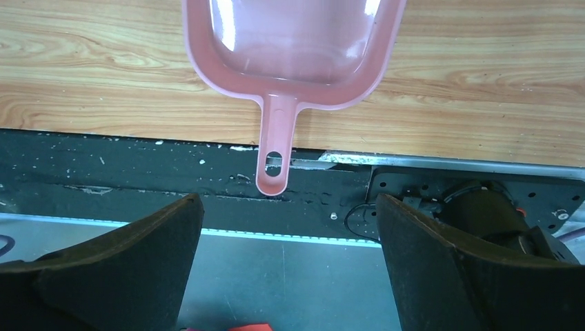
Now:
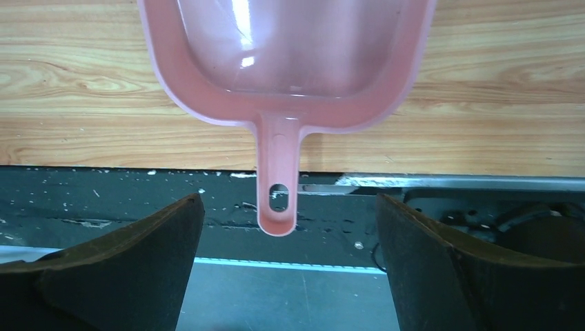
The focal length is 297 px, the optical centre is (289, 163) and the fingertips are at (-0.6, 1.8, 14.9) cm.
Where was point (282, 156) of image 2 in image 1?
[280, 128]
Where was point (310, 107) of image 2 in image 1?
[305, 90]
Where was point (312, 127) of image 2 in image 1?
[307, 104]
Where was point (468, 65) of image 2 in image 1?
[423, 66]
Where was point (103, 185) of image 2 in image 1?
[110, 153]
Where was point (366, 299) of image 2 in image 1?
[336, 270]
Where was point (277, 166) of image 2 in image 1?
[275, 136]
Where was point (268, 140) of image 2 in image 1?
[269, 114]
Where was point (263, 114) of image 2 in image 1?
[268, 92]
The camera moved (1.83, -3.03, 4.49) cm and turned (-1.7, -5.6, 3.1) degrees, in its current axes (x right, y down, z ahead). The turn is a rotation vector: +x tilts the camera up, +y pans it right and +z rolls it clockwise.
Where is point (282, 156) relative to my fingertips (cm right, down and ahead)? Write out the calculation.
Same point in image 1: (280, 128)
Lens distortion: small
Without the rotation = (280, 128) rotated by (1.7, 5.6, -3.1) degrees = (307, 119)
Shift in y = 119 − 156 = -37 px
Pixels from centre = 119 − 163 = -44 px
Depth = (focal length × move down − pixels from centre × move ahead) ÷ shift = (297 × (-3.03) − (-44) × 4.49) ÷ (-37) = (-899.91 − (-197.56)) ÷ (-37) = -702.35 ÷ (-37) = 19.0 cm
Right of the camera = (x − centre x) × depth ÷ focal length = (282 − 289) × 19.0 ÷ 297 = -0.4 cm
Down from the camera = (y − centre y) × depth ÷ focal length = (156 − 163) × 19.0 ÷ 297 = -0.4 cm
Offset = (right, down, depth) − fingertips = (-0.4, -0.4, 19.0) − (-0.6, 1.8, 14.9) = (0.2, -2.2, 4.1) cm
Between the fingers? no
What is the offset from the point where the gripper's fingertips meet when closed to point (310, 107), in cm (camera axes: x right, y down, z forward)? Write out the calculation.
Same point in image 1: (305, 90)
Lens distortion: small
Without the rotation = (305, 90) rotated by (1.7, 5.6, -3.1) degrees = (330, 78)
Shift in y = 78 − 107 = -29 px
Pixels from centre = 78 − 163 = -85 px
Depth = (focal length × move down − pixels from centre × move ahead) ÷ shift = (297 × (-3.03) − (-85) × 4.49) ÷ (-29) = (-899.91 − (-381.65)) ÷ (-29) = -518.26 ÷ (-29) = 17.9 cm
Right of the camera = (x − centre x) × depth ÷ focal length = (310 − 289) × 17.9 ÷ 297 = 1.3 cm
Down from the camera = (y − centre y) × depth ÷ focal length = (107 − 163) × 17.9 ÷ 297 = -3.4 cm
Offset = (right, down, depth) − fingertips = (1.3, -3.4, 17.9) − (-0.6, 1.8, 14.9) = (1.9, -5.2, 3.0) cm
Between the fingers? no
